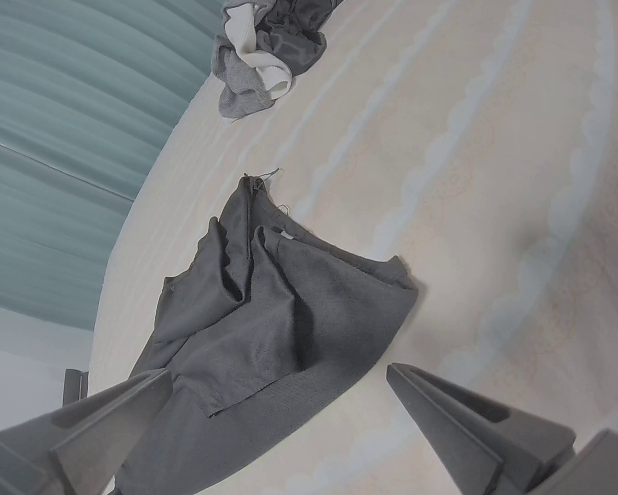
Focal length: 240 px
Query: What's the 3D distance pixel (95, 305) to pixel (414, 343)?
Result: 2655 millimeters
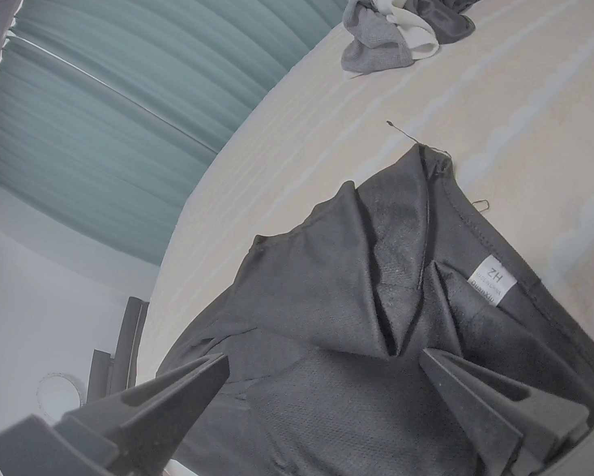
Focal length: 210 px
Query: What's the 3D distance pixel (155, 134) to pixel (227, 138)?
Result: 571 millimeters
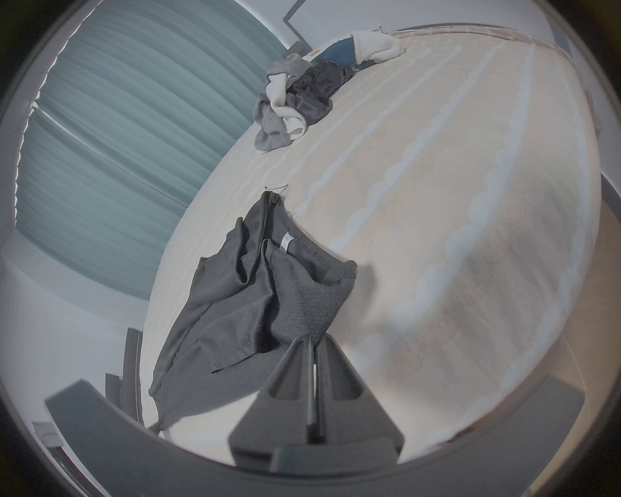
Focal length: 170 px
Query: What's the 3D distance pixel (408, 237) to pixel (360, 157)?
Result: 113 millimeters
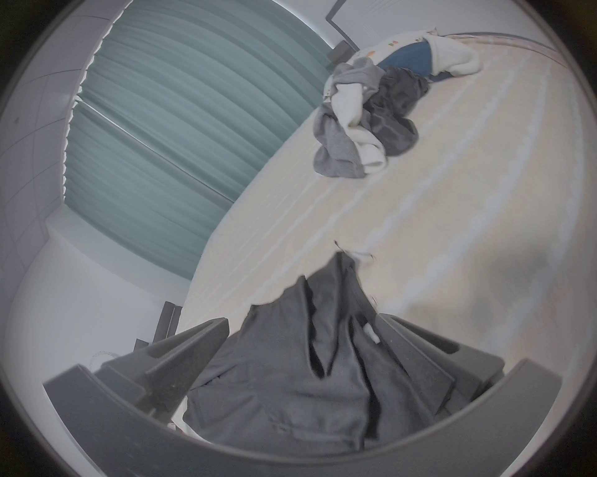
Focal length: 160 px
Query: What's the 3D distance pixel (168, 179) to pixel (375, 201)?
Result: 1913 millimeters
